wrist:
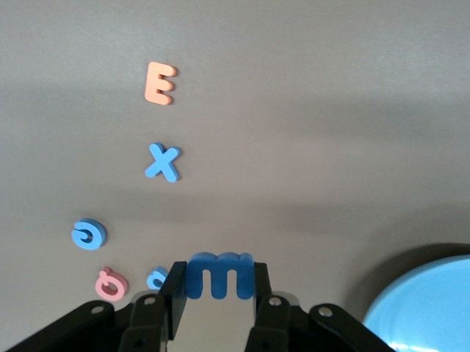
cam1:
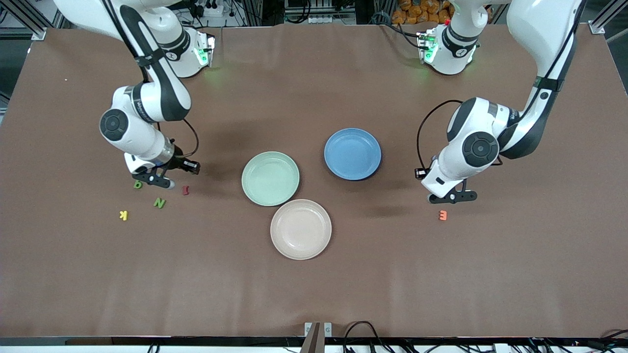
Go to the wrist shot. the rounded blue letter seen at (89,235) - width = 0.034 metres
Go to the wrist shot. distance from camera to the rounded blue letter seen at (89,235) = 0.287 metres
